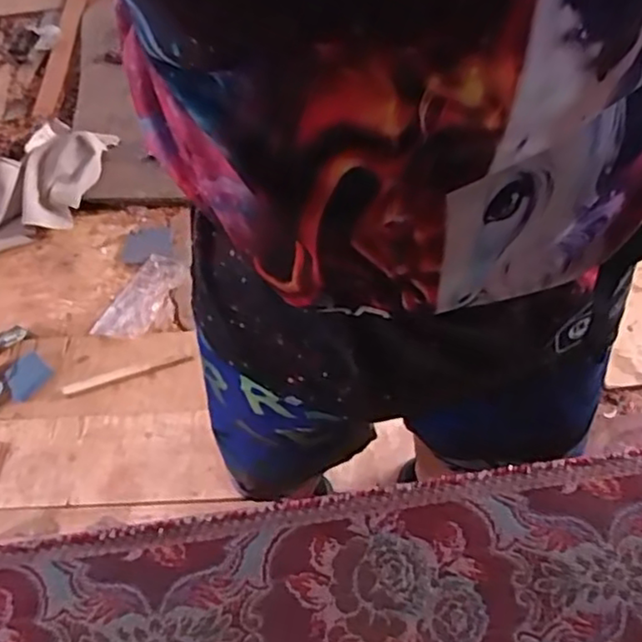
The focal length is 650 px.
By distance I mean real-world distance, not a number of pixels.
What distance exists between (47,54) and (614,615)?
78.31 inches

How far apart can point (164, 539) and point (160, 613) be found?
0.04m

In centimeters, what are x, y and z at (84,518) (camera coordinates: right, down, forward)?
(-42.8, 35.7, 118.5)

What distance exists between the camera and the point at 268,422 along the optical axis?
58.1cm

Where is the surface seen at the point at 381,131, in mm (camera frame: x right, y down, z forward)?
(24, -75, 259)

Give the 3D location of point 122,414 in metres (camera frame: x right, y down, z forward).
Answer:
(-0.392, 0.185, 1.293)

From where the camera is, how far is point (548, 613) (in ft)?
1.05

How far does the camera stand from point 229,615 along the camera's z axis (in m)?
0.33

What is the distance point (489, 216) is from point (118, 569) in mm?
256

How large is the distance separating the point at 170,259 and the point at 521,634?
1265mm

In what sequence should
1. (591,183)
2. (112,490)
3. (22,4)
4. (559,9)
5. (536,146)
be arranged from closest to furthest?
1. (559,9)
2. (536,146)
3. (591,183)
4. (112,490)
5. (22,4)

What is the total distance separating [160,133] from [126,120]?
4.619ft

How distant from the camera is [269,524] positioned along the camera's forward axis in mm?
347

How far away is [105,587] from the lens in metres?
0.34

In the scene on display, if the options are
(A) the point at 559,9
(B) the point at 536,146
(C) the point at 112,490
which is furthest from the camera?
(C) the point at 112,490

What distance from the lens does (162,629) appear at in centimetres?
32.4

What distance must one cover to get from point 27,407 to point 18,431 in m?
0.05

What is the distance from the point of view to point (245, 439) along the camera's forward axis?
63.6 cm

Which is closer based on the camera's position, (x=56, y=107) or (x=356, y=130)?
(x=356, y=130)

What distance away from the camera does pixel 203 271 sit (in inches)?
19.14

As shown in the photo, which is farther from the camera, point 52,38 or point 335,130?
point 52,38

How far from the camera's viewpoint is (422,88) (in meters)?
0.24

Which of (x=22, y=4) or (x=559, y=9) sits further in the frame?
(x=22, y=4)
